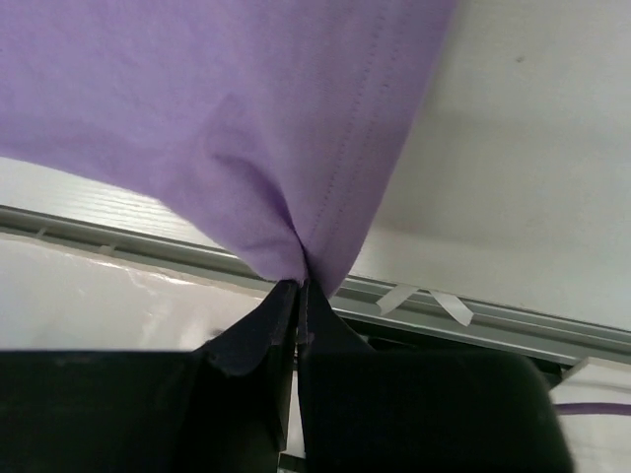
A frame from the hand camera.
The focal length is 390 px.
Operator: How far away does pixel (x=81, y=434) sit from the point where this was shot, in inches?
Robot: I'd estimate 1.2in.
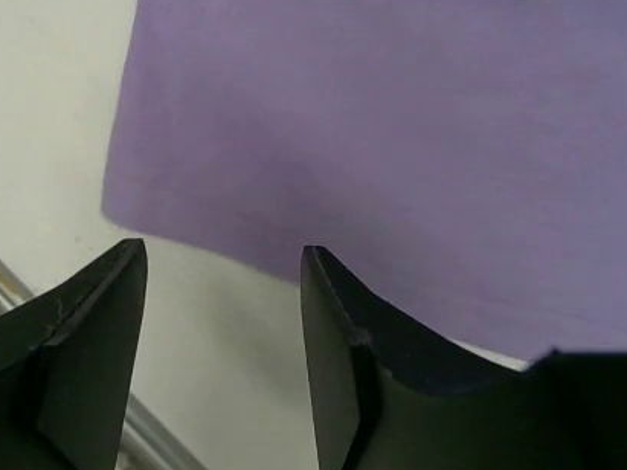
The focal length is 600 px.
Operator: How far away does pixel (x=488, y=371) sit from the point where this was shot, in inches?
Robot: I'd estimate 3.1in.
